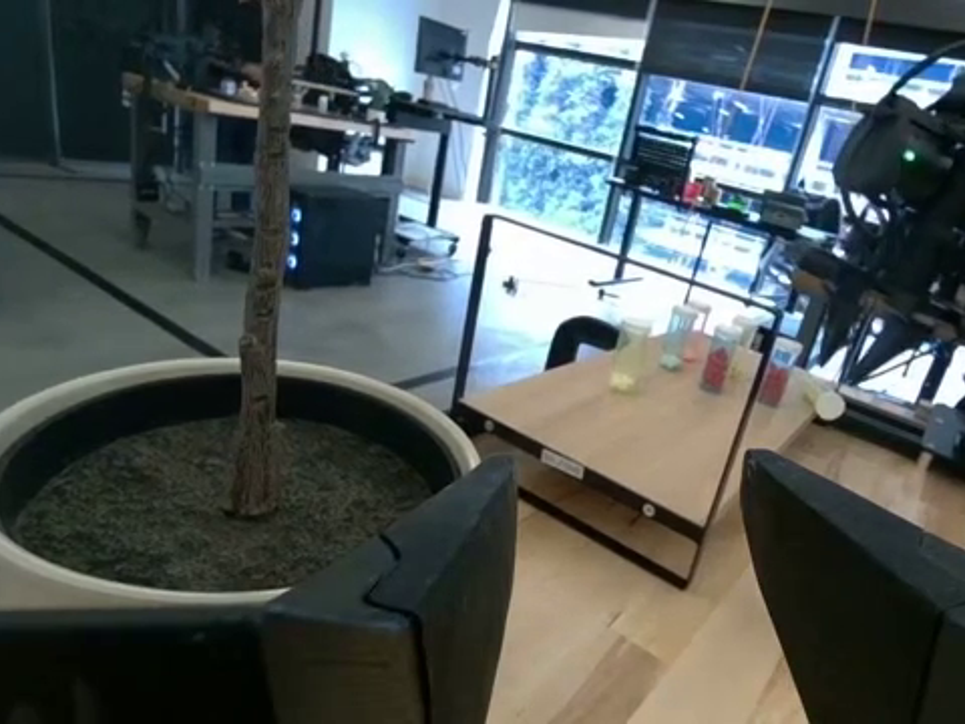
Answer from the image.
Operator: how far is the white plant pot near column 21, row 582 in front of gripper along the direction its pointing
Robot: Something like 1.2 cm.
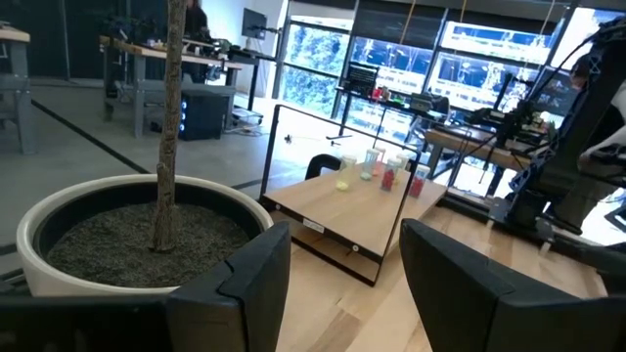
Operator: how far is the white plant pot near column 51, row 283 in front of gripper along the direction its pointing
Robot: Something like 1.2 cm.
